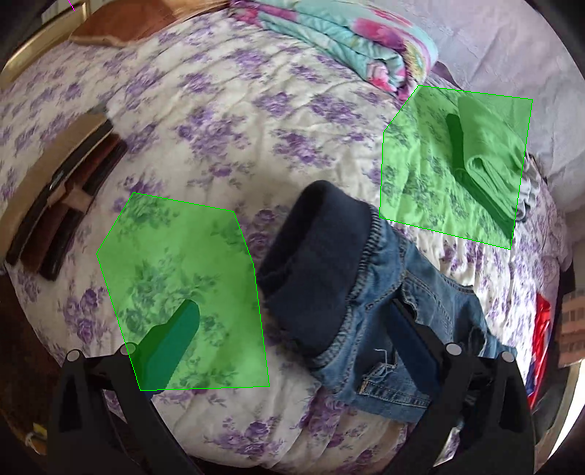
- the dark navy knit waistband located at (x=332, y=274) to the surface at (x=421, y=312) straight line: 100 mm
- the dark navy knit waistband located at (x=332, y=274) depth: 124 mm
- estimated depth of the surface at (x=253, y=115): 198 mm
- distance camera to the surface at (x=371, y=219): 137 mm
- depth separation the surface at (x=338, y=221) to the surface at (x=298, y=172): 56 mm
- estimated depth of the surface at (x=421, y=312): 155 mm
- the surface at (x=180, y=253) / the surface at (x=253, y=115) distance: 153 mm
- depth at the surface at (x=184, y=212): 150 mm
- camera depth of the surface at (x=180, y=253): 140 mm
